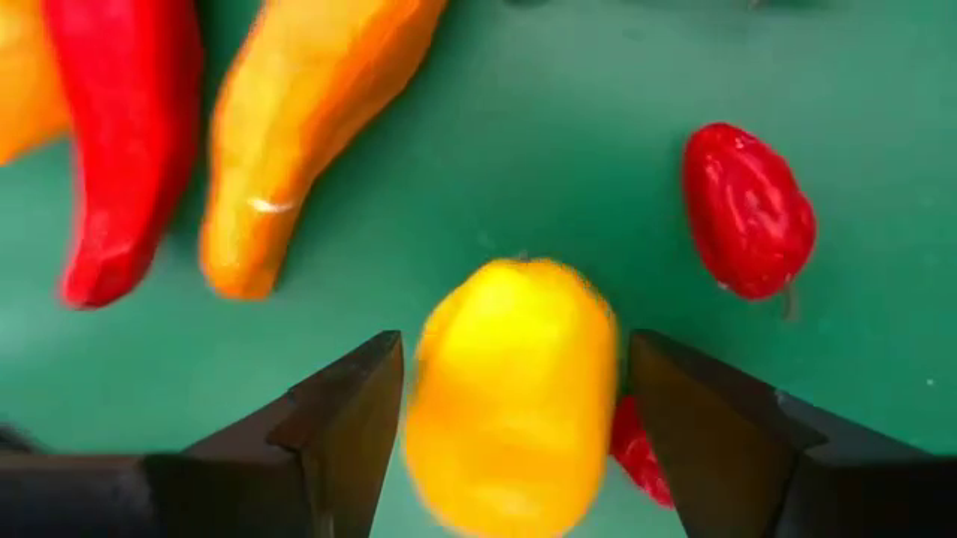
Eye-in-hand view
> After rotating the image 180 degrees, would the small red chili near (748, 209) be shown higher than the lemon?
No
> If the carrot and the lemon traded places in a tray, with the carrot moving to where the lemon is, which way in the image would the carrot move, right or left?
Right
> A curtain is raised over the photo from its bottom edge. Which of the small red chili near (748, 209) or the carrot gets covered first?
The small red chili
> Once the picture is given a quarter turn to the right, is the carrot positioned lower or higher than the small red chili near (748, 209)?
Higher
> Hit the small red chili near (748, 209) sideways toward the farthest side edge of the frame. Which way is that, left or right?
Left
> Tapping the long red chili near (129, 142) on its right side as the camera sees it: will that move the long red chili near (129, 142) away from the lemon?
Yes
